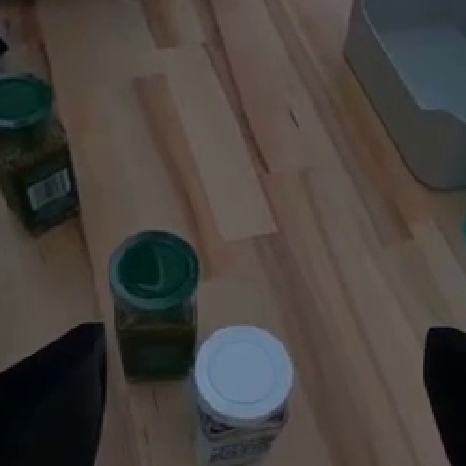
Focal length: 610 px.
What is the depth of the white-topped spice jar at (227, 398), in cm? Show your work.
Actual size ≈ 4.0 cm
Endpoints: (195, 398), (287, 398)
Apparent size = 287 − 195 = 92 px
Distance from the camera = focal length × actual size ÷ apparent size = 610 × 4.0 ÷ 92 = 26.5 cm
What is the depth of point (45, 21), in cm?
54.8
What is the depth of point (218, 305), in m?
0.409
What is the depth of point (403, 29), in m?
0.563
